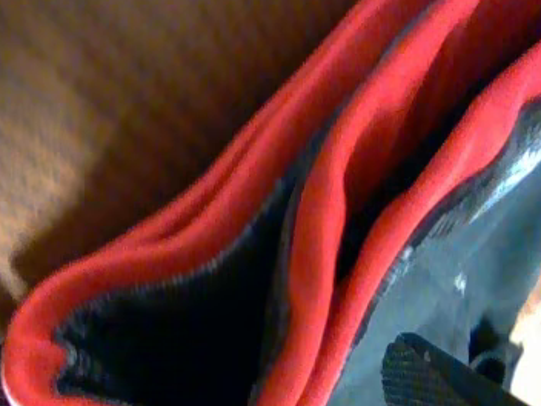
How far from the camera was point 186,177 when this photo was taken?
93 mm

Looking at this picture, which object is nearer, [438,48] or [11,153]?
[11,153]

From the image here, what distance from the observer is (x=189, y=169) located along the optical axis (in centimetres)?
9.3

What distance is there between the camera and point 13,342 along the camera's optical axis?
74 millimetres

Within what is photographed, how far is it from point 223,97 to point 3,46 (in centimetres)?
3.8

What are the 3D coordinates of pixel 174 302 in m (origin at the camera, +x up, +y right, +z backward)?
(-0.017, -0.017, -0.086)

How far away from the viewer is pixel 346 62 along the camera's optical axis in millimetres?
87

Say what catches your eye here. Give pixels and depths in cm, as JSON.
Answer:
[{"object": "red waistband", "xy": [332, 214], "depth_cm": 8.3}]

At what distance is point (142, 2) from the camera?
2.63 inches

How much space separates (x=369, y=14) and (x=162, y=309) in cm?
6.3

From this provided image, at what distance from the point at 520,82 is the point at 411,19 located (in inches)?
0.95

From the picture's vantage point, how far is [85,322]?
8.0 centimetres

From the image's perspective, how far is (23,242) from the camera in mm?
78

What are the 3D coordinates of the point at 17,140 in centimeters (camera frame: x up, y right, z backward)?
(0.9, -3.6, -6.7)

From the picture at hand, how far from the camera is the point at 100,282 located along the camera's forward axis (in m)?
0.079

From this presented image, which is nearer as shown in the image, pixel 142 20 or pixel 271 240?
pixel 142 20
